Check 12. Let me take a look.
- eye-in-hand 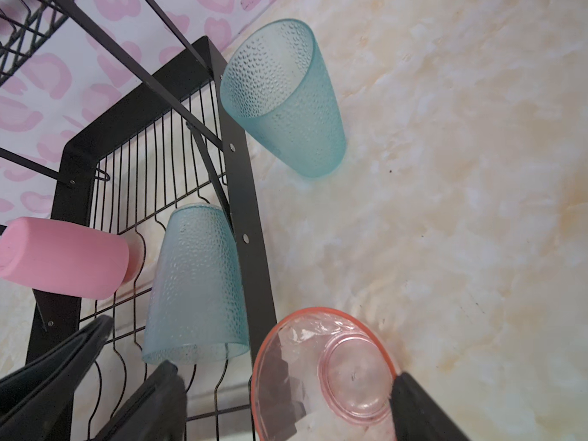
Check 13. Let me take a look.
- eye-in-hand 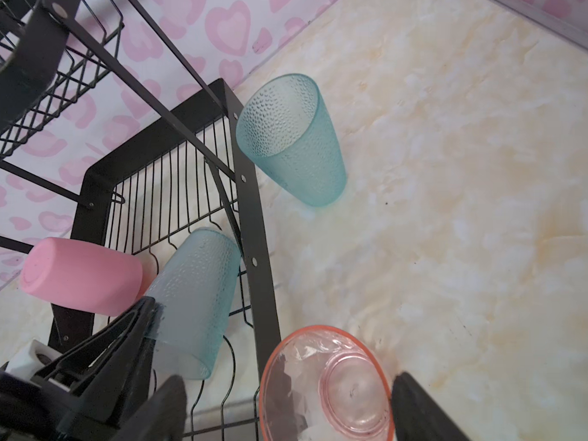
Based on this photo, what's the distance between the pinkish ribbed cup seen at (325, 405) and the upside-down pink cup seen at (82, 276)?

Roughly 284 millimetres

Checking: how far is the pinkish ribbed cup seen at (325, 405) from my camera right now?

Roughly 245 millimetres

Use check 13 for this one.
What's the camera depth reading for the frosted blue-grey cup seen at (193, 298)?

Roughly 224 millimetres

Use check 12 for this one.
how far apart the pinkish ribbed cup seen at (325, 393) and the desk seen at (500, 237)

Roughly 173 millimetres

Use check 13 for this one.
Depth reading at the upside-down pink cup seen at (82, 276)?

Roughly 308 millimetres

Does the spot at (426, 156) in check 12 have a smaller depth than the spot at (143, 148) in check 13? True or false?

True

